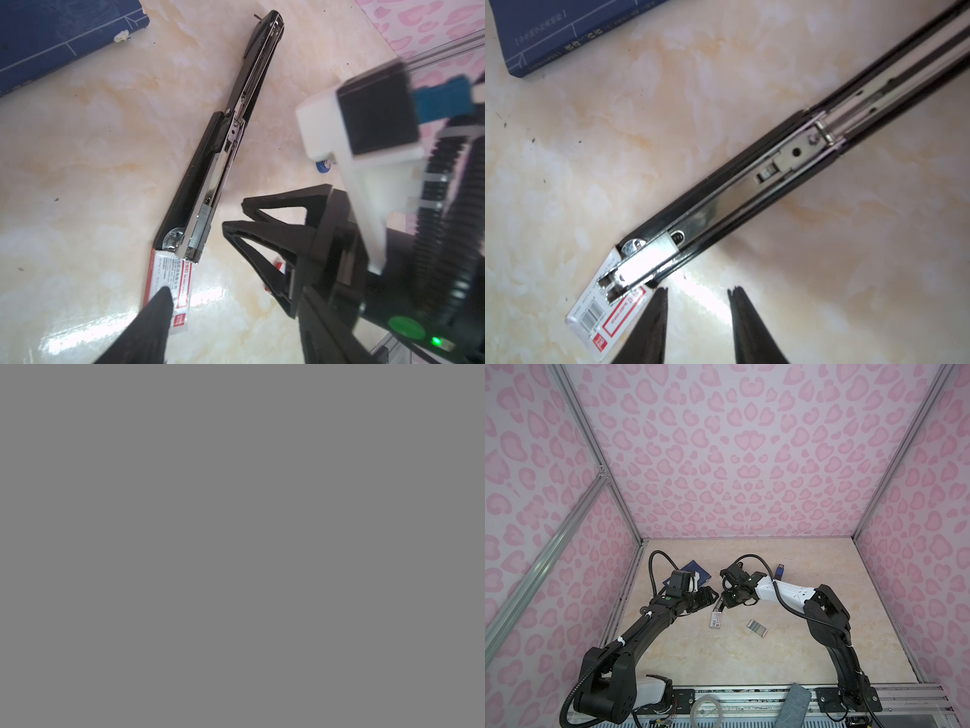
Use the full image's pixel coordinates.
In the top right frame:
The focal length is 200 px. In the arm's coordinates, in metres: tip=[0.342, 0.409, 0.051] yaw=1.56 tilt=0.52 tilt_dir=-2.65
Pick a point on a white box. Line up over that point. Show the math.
White box: pixel (597, 318)
Going straight down, the gripper lands at: (711, 264)
Error right in the image ≈ -0.081 m
Error up in the image ≈ -0.040 m
Image right, in the arm's axes = (cos(yaw), sin(yaw)) = (cos(1.56), sin(1.56)) = (0.011, 1.000)
Image up, in the arm's axes = (-sin(yaw), cos(yaw)) = (-1.000, 0.011)
Move = error right × image right + error up × image up = -0.081 × (0.011, 1.000) + (-0.040) × (-1.000, 0.011) = (0.039, -0.081) m
Target = tip + move = (0.342, 0.409) + (0.039, -0.081) = (0.381, 0.328) m
Distance to move = √(0.039² + (-0.081)²) = 0.090 m
Lined up before moving (within 0.02 m)? 0.090 ≥ 0.02, so no
